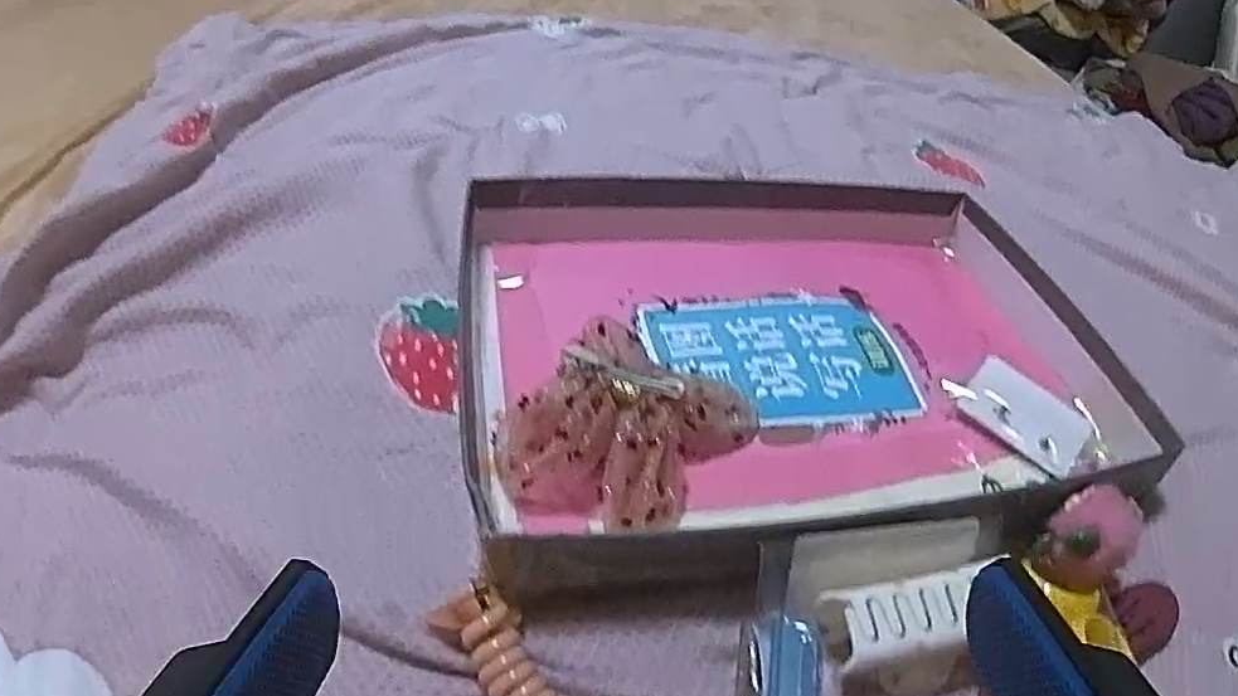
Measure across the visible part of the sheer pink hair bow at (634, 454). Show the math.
True size ≈ 6.7 cm
Edges: (553, 379), (685, 502)
Apparent size = √((685 − 553)² + (502 − 379)²) = 180 px
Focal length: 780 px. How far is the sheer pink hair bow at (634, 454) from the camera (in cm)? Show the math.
Distance = focal length × true size ÷ apparent size = 780 × 6.7 ÷ 180 = 29.0 cm
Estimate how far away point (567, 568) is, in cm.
23.6
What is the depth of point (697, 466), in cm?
30.4
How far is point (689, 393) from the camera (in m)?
0.297
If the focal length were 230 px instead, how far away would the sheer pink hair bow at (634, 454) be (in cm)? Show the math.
Distance = focal length × true size ÷ apparent size = 230 × 6.7 ÷ 180 = 8.6 cm
